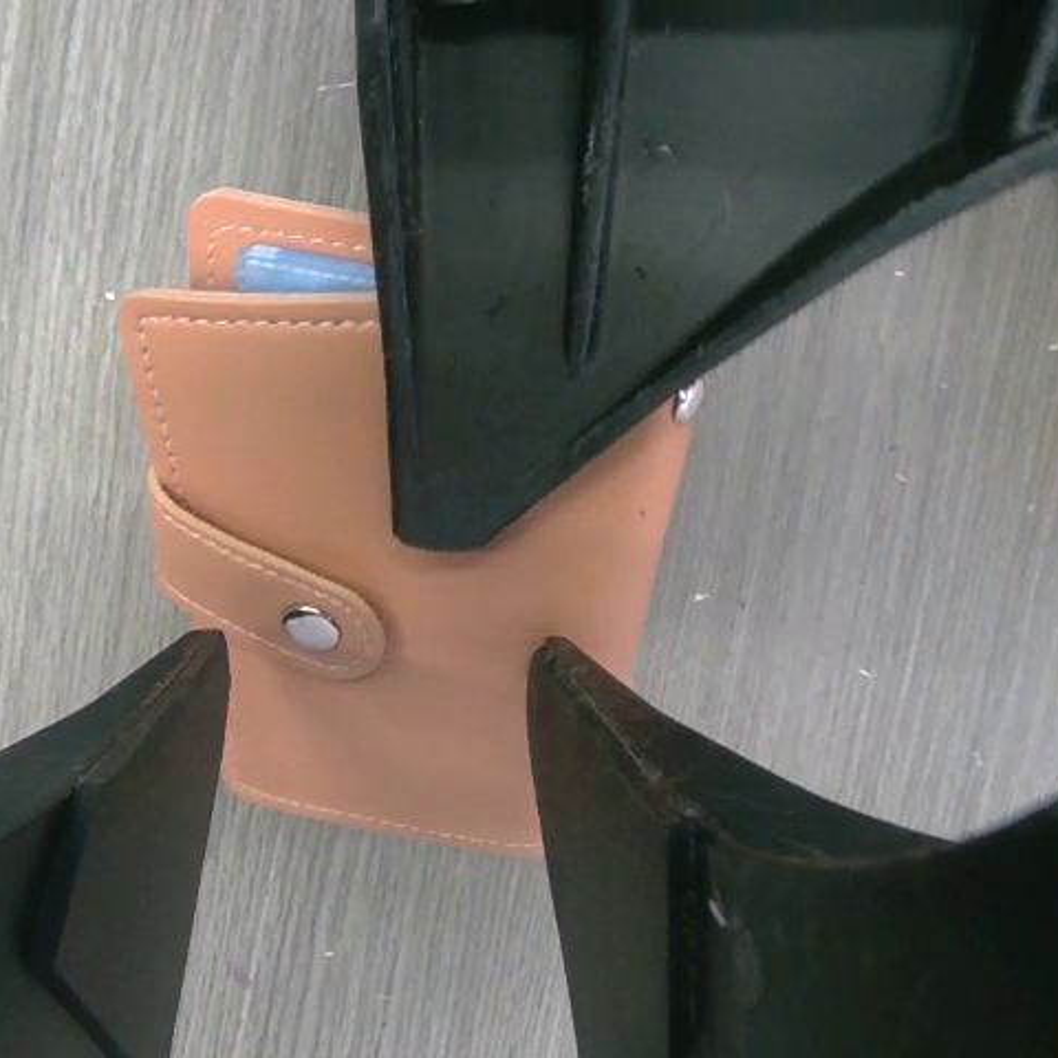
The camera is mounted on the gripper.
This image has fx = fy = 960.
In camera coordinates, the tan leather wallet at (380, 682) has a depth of 15.9 cm.
